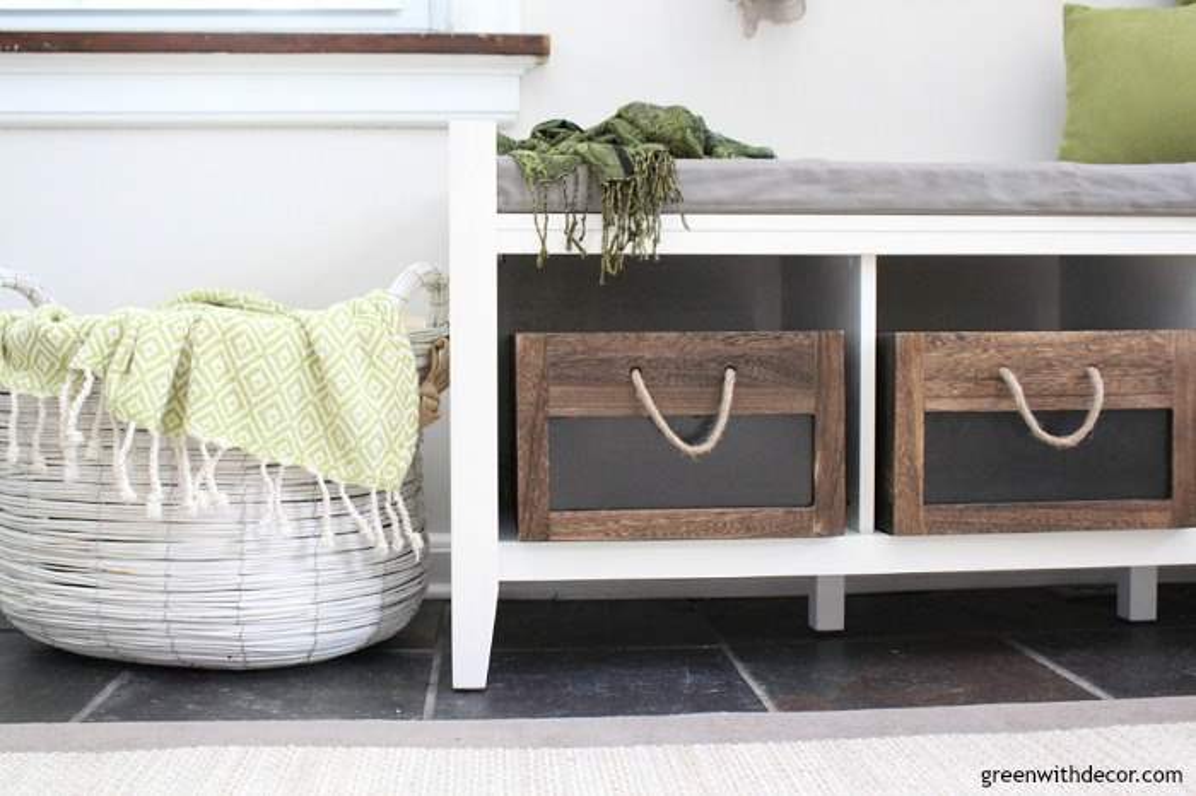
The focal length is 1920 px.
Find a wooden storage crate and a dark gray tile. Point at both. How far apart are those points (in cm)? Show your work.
Wooden storage crate: at (636, 458), depth ≈ 180.6 cm
Dark gray tile: at (899, 673), depth ≈ 184.6 cm
Difference in the image plane ≈ 32.8 cm
Depth difference = 184.6 − 180.6 = 4.0 cm
Distance = √(difference in the image plane² + depth difference²) = √(32.8² + 4.0²) = 33.0 cm
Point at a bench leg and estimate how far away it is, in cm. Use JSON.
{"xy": [472, 632], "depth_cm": 178.6}
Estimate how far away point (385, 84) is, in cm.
217.0
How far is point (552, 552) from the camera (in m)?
1.81
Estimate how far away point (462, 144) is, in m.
1.76
